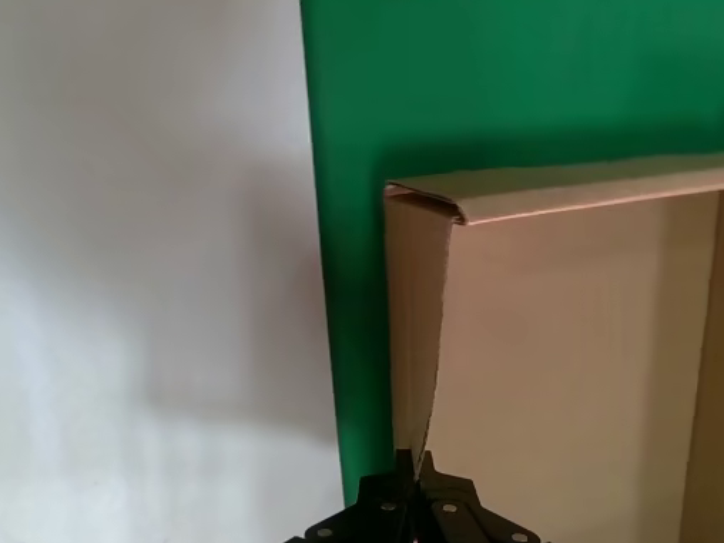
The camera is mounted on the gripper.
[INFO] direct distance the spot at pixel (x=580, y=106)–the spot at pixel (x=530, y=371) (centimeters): 10.2
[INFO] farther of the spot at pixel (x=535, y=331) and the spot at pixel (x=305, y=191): spot at pixel (x=535, y=331)
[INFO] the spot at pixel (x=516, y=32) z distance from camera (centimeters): 17.5
